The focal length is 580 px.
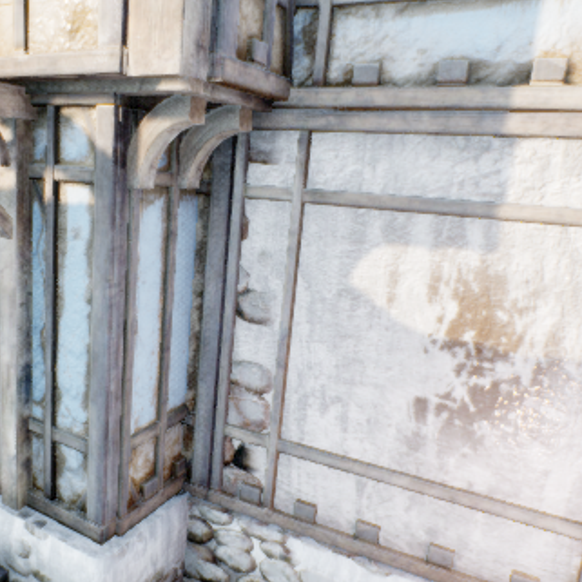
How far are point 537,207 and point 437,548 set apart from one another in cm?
223

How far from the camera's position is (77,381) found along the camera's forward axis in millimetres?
3708

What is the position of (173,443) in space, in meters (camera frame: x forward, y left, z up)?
(4.44, 0.94, -1.19)

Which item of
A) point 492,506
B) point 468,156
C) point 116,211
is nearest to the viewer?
point 116,211

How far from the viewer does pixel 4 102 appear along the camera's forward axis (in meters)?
3.26

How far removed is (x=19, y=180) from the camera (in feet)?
11.5

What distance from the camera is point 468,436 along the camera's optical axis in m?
3.88

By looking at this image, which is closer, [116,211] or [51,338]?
[116,211]

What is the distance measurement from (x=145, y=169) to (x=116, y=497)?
2.23 metres

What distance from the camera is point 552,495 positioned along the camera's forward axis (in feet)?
12.4

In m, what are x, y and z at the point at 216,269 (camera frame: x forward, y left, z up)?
(4.19, 0.57, 0.16)

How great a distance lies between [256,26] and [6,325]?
251cm

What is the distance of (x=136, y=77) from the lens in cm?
300

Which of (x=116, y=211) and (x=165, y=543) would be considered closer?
(x=116, y=211)

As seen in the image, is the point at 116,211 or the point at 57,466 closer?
the point at 116,211

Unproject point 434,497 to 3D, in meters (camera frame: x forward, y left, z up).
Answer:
(3.98, -0.88, -1.34)

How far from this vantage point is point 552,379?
3689 millimetres

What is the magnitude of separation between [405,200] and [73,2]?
2241mm

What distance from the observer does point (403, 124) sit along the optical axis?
365 cm

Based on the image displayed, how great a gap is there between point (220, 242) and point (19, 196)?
1416mm

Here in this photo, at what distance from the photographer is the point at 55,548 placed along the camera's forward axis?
12.2 feet

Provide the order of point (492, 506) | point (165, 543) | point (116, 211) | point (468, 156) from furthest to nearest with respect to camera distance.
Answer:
1. point (165, 543)
2. point (492, 506)
3. point (468, 156)
4. point (116, 211)

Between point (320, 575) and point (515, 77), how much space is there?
3389mm
